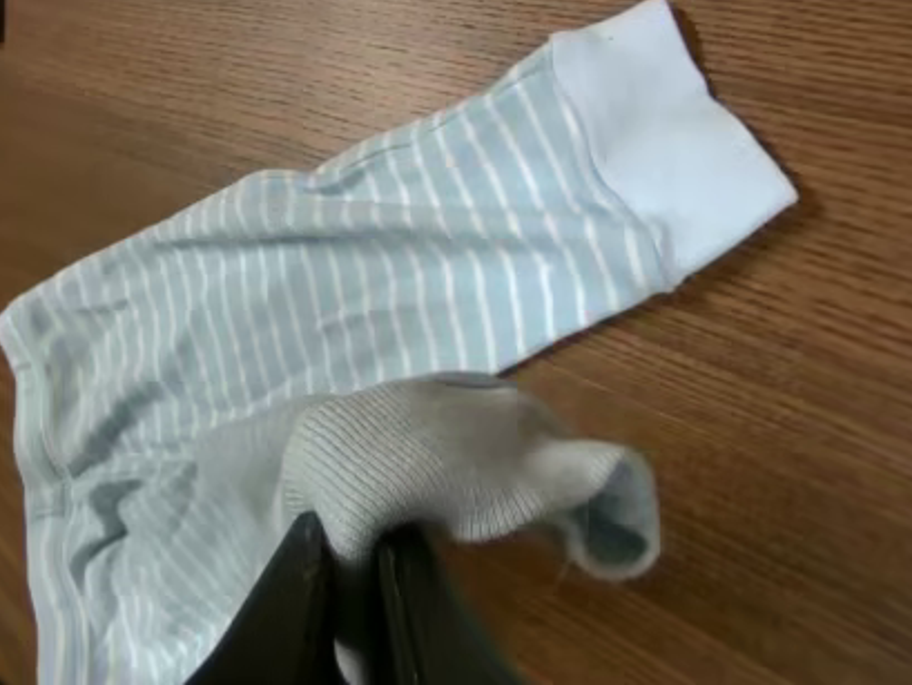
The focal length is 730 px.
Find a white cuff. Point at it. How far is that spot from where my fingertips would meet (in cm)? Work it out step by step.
Where the fingertips would meet: at (366, 546), depth ≈ 9.5 cm
White cuff: at (683, 163), depth ≈ 19.1 cm
Ahead = object depth − fingertip depth = 19.1 − 9.5 = 9.6 cm
Right of the fingertips ≈ 8.4 cm
Down from the fingertips ≈ -6.6 cm
Straight-line distance = √(ahead² + right² + down²) = √(9.6² + 8.4² + (-6.6)²) = 14.4 cm
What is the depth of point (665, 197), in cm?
19.3
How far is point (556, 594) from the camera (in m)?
0.204
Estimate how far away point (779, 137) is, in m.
0.181
